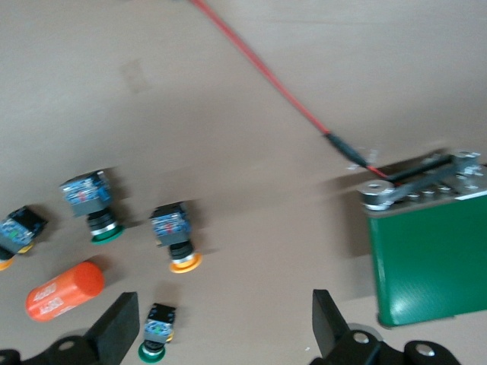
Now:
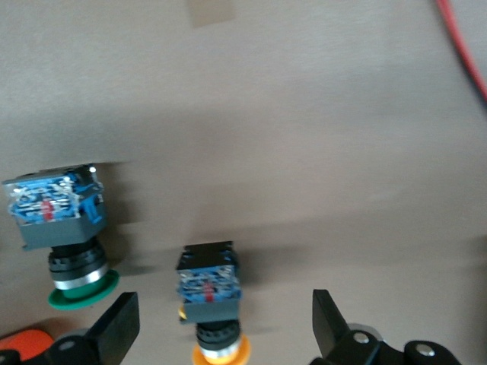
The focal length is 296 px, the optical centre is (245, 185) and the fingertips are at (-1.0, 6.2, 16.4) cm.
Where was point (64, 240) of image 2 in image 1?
[92, 210]
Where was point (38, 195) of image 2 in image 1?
[76, 190]
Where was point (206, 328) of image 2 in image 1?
[173, 248]
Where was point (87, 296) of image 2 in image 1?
[108, 237]
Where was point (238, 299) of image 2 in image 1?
[186, 231]
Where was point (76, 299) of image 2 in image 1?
[103, 238]
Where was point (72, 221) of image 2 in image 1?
[94, 200]
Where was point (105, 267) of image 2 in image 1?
[115, 222]
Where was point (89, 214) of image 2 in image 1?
[102, 196]
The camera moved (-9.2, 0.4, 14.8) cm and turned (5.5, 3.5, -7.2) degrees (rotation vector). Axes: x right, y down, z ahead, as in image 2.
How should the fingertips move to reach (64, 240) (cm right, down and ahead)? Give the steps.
Match in image 1: (92, 210)
Lens distortion: small, but the point shifts too little to triangulate reliably
Estimated depth ≈ 15.9 cm
Right of the camera ≈ -9.9 cm
Down from the camera ≈ 3.0 cm
From the fingertips = (right, down, depth) - fingertips = (-9.9, 3.0, 15.9) - (-1.0, 6.2, 16.4) = (-8.9, -3.2, -0.5) cm
Between the fingers? no
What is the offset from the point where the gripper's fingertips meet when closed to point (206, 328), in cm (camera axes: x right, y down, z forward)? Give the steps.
Match in image 1: (173, 248)
Lens distortion: small
Corrected for the turn = (173, 248) rotated by (-5.5, -3.5, 7.2) degrees = (142, 269)
Disparity in x = 142 - 206 = -64 px
Pixels from centre = 142 - 245 = -103 px
Depth = (focal length * move right - pixels from centre * move ahead) / disparity = (296 * (-9.2) - (-103) * 14.8) / (-64) = (-2723.2 - (-1524.4)) / (-64) = -1198.8 / (-64) = 18.7 cm
Right of the camera = (x - centre x) * depth / focal length = (206 - 245) * 18.7 / 296 = -2.5 cm
Down from the camera = (y - centre y) * depth / focal length = (328 - 185) * 18.7 / 296 = 9.0 cm
From the fingertips = (right, down, depth) - fingertips = (-2.5, 9.0, 18.7) - (-1.0, 6.2, 16.4) = (-1.5, 2.8, 2.3) cm
Between the fingers? no
